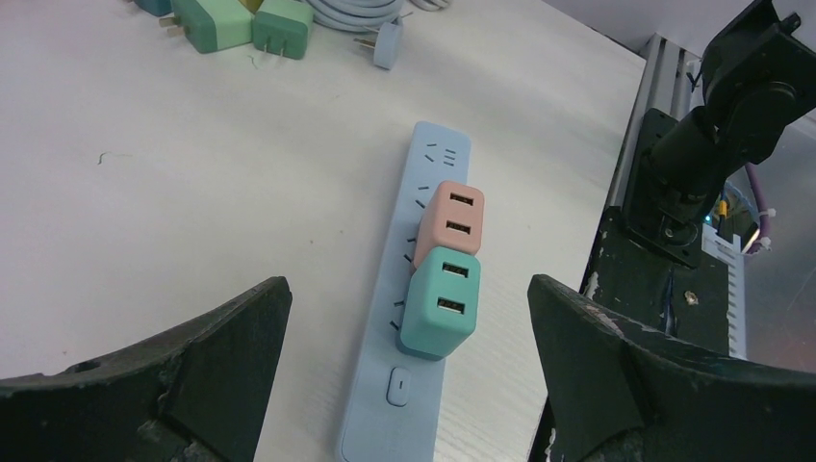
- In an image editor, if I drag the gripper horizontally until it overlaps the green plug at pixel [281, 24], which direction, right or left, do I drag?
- left
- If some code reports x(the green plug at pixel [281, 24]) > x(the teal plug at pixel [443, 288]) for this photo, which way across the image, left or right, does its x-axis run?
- left
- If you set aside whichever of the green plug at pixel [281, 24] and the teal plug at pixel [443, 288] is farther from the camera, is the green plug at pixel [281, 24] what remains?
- no
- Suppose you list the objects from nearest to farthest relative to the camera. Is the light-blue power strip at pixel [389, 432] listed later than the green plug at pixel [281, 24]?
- no
